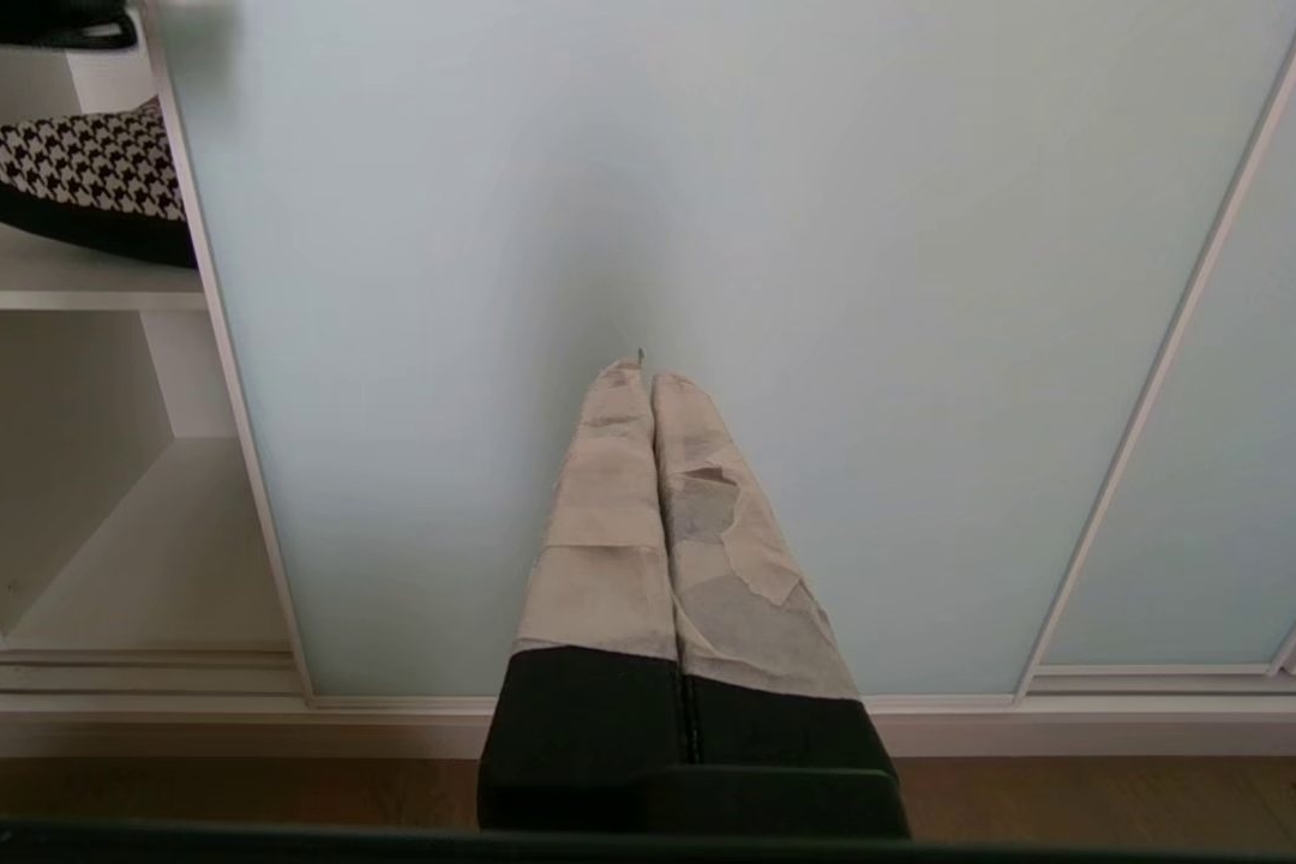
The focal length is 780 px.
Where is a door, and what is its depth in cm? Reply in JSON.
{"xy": [642, 180], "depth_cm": 57.0}
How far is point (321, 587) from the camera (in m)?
0.77
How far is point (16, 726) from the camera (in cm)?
86.9
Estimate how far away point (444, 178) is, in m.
0.57
